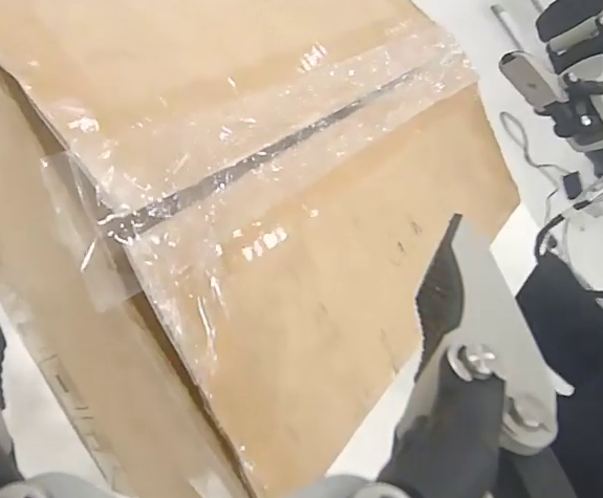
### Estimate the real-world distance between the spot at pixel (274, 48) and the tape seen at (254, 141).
6.7 cm

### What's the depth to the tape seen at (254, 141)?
21.7 cm

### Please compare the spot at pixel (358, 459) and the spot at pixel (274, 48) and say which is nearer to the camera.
the spot at pixel (274, 48)

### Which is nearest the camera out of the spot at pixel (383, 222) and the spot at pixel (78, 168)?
the spot at pixel (78, 168)

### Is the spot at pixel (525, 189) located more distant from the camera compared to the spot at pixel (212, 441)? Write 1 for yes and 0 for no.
1

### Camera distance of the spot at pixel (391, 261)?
26.7 cm

